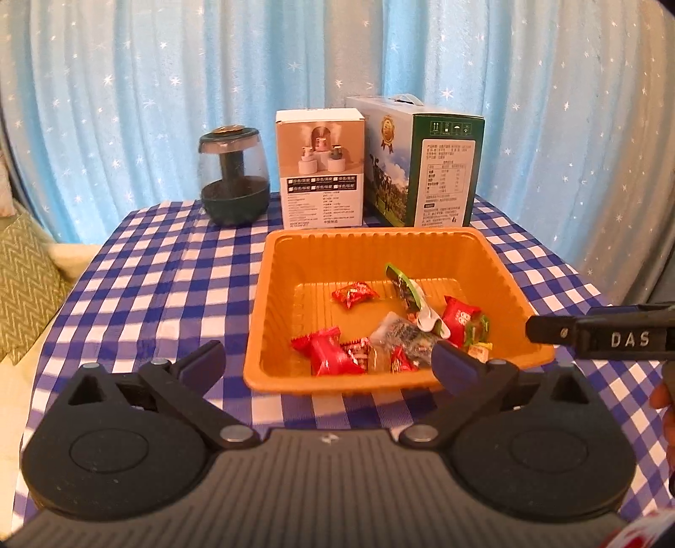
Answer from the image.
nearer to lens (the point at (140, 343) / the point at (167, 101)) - The point at (140, 343)
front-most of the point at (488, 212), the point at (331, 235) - The point at (331, 235)
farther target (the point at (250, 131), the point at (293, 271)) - The point at (250, 131)
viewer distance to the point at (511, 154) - 70 centimeters
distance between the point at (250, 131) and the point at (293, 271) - 27 centimeters
